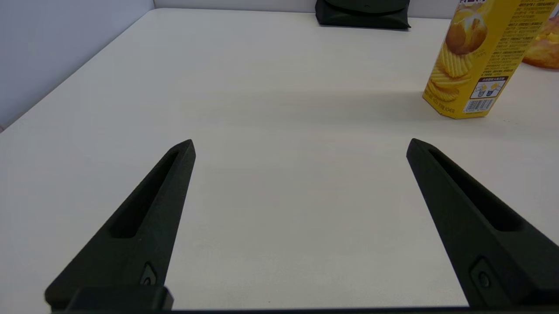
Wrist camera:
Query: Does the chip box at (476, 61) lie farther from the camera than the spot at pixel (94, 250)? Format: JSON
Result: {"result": true}
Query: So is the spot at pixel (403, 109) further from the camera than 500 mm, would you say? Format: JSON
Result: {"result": false}
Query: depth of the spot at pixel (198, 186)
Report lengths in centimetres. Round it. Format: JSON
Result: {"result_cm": 23}
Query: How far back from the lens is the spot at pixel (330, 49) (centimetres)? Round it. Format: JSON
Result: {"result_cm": 45}
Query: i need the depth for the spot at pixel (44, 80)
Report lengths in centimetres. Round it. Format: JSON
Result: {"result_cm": 34}
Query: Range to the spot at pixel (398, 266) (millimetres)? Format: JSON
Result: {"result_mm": 184}
